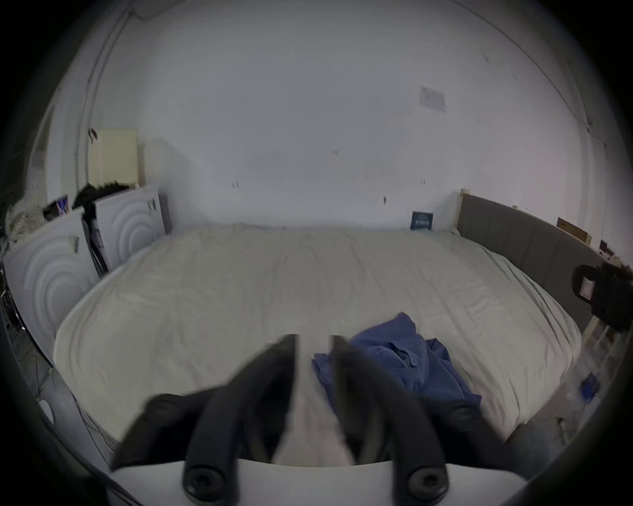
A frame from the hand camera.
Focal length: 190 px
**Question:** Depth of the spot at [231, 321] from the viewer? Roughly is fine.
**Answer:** 40 cm.

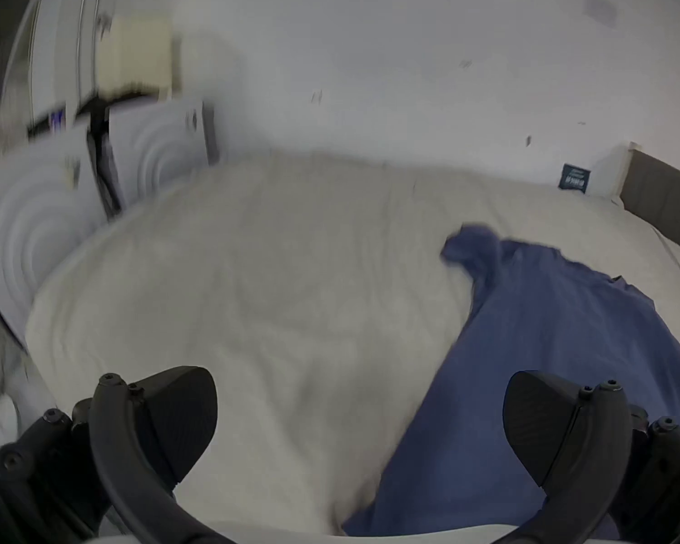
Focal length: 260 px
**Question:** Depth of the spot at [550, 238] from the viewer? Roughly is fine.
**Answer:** 50 cm.

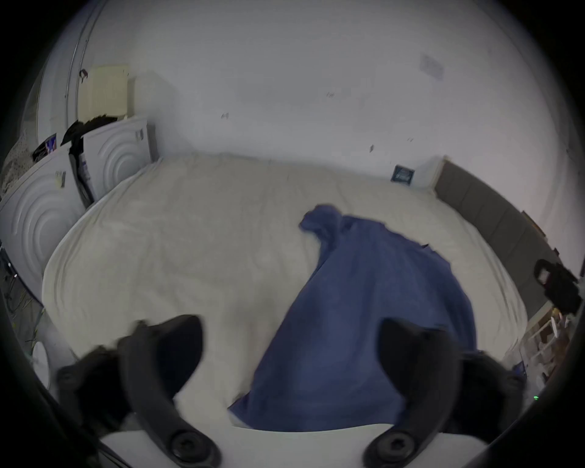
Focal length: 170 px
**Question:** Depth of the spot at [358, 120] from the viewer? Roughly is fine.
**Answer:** 89 cm.

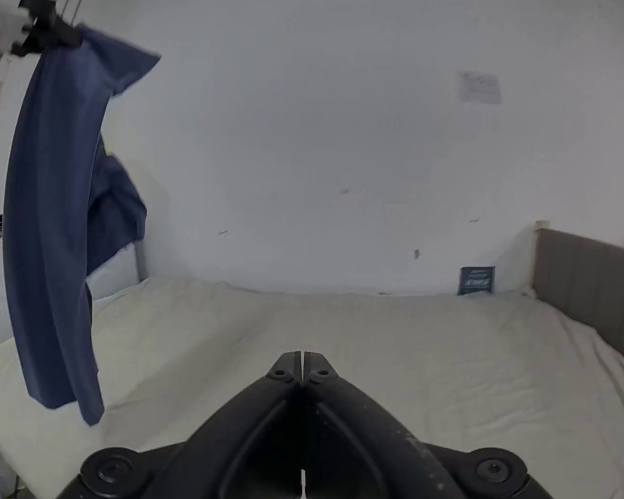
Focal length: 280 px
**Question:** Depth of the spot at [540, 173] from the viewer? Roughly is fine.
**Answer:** 99 cm.

